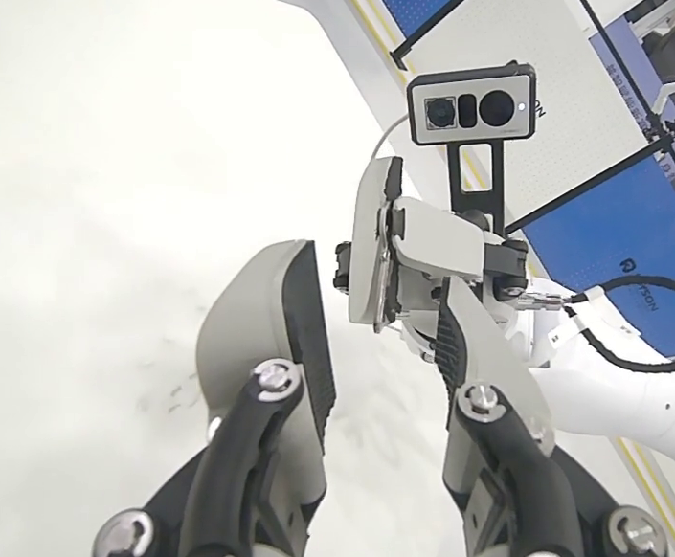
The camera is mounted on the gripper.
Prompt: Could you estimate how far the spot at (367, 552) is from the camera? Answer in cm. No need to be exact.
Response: 33 cm or so.

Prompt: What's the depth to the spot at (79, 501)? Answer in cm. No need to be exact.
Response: Depth: 22 cm.

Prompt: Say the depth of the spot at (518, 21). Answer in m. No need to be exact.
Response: Roughly 2.50 m from the viewpoint.

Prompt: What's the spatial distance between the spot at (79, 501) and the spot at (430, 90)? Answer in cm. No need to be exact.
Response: Approximately 26 cm.

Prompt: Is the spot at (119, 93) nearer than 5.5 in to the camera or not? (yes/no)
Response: No.

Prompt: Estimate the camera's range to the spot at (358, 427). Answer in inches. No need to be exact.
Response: I'd say 15 in.

